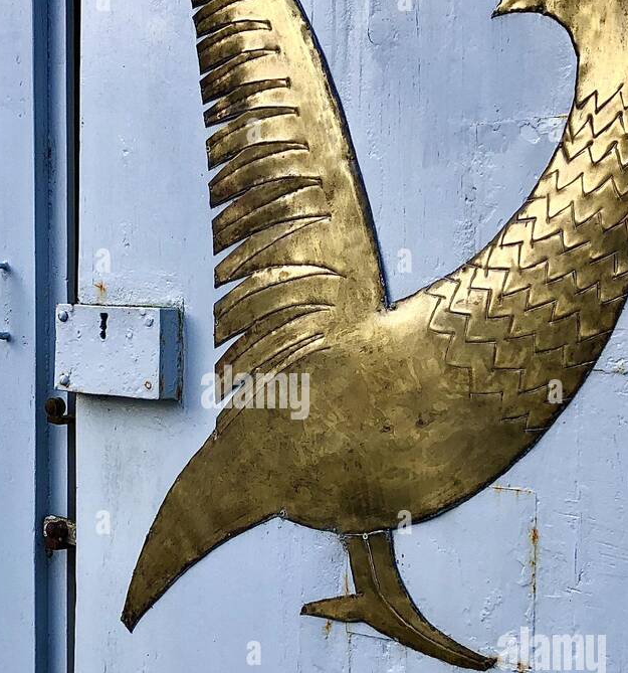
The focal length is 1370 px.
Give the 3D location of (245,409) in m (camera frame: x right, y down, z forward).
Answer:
(-0.09, 0.10, 1.79)

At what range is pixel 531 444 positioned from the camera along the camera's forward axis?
1.55m

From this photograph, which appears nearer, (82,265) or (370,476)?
(370,476)

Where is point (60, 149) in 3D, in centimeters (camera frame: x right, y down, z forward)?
(-39, -28, 210)

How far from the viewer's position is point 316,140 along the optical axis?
1726 mm

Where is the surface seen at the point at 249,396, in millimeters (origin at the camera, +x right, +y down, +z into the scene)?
(-84, 79, 1785)

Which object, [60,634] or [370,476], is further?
[60,634]

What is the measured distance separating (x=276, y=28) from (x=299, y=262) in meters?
0.29

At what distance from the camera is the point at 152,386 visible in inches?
72.9

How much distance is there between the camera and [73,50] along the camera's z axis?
6.92 ft

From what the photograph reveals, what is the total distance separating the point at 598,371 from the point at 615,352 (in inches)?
1.1

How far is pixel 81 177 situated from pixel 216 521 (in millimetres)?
540

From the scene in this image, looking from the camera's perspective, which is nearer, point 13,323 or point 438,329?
point 438,329

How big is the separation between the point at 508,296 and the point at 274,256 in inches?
13.4

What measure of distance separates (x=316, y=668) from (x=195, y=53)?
0.82 meters

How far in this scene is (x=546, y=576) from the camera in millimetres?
1540

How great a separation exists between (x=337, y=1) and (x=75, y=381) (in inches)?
25.5

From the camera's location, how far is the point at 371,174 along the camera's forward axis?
1.68 metres

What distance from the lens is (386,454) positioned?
5.41ft

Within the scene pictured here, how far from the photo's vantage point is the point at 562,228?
1.52 meters

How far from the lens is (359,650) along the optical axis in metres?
1.69
